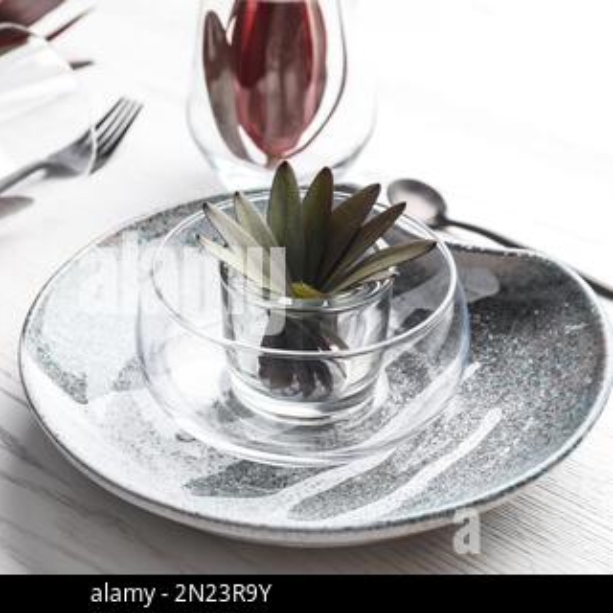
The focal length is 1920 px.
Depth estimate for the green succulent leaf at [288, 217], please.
80.2cm
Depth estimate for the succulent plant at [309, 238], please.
80.1cm
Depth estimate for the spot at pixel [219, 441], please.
76.9cm
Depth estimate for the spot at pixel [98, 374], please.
81.3cm
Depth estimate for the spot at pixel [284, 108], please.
92.1cm
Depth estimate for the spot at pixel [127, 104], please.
105.8cm
